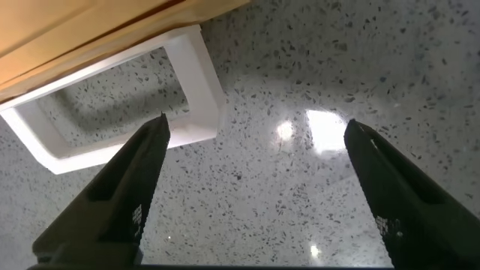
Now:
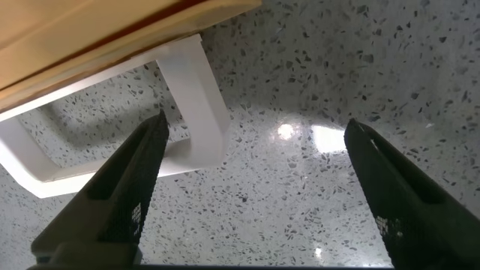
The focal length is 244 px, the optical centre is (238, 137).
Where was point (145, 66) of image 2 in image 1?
[151, 55]
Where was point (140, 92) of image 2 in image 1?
[146, 79]
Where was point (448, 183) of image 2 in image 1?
[415, 157]
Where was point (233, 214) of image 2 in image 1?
[229, 191]
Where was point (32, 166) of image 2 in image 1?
[50, 144]
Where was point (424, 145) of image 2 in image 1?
[393, 123]
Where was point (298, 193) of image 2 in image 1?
[287, 170]
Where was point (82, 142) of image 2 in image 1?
[92, 126]
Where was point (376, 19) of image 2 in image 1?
[348, 13]
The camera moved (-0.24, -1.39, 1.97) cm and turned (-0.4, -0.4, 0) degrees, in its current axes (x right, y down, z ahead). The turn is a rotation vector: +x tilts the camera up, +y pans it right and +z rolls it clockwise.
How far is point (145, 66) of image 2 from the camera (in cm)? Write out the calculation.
Match in image 1: (151, 55)
Lens distortion: small
Without the rotation = (151, 55) rotated by (0.4, 0.4, 0) degrees = (153, 53)
Shift in y = 53 - 66 = -13 px
Pixels from centre = 53 - 137 = -84 px
Depth = (focal length · move down - pixels from centre · move ahead) / shift = (244 · (-1.39) - (-84) · 1.97) / (-13) = (-339.16 - (-165.48)) / (-13) = -173.68 / (-13) = 13.4 cm
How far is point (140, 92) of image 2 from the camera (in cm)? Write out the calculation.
Match in image 1: (146, 79)
Lens distortion: small
Without the rotation = (146, 79) rotated by (0.4, 0.4, 0) degrees = (148, 77)
Shift in y = 77 - 92 = -15 px
Pixels from centre = 77 - 137 = -60 px
Depth = (focal length · move down - pixels from centre · move ahead) / shift = (244 · (-1.39) - (-60) · 1.97) / (-15) = (-339.16 - (-118.2)) / (-15) = -220.96 / (-15) = 14.7 cm
